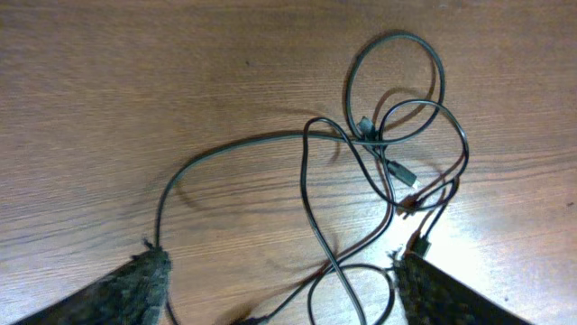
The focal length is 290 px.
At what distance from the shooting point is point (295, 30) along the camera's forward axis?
23.1cm

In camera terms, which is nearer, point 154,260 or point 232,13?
point 154,260

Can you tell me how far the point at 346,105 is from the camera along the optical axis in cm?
25.0

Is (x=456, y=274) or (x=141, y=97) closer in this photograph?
(x=141, y=97)

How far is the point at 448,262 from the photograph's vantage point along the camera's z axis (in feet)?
1.01

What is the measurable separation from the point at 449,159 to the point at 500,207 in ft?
0.30

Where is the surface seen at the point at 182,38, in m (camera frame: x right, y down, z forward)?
(-0.078, -0.091, 0.213)

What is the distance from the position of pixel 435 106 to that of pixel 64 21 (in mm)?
300

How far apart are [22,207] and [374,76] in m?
0.29

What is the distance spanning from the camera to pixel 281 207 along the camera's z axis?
0.25 m

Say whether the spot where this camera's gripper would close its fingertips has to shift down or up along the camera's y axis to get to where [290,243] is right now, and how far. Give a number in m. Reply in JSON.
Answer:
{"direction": "down", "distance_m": 0.038}

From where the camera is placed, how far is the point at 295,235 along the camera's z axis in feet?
0.85

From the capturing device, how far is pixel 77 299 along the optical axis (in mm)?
62

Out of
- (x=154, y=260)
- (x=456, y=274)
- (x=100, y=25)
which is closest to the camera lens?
(x=154, y=260)

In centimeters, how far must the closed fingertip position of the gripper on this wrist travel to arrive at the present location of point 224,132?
15.6

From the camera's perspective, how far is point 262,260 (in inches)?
10.13

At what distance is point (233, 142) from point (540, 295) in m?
0.41

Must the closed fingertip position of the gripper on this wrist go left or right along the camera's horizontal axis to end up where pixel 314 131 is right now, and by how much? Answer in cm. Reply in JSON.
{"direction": "right", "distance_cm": 2.2}

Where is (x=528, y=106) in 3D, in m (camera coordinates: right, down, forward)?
(0.249, -0.058, 0.300)

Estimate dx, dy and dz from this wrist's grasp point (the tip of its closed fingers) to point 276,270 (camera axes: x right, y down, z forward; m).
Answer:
(-0.010, 0.062, 0.167)

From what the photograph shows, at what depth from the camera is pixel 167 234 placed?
234 mm

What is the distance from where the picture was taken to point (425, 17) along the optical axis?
0.26 m

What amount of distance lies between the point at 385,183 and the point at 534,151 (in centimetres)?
18.1

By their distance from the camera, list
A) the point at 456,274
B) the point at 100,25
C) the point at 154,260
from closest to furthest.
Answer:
the point at 154,260 < the point at 100,25 < the point at 456,274

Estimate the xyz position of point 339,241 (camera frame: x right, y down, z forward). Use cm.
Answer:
(4.7, 7.3, 27.3)
